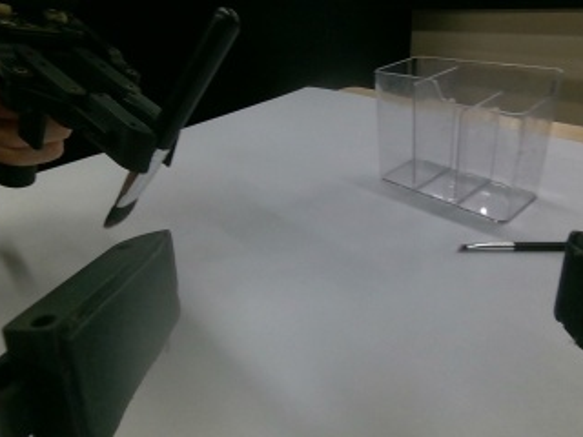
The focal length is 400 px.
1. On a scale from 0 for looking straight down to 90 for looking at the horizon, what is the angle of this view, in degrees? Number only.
58
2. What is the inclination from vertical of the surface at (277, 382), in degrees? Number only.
90
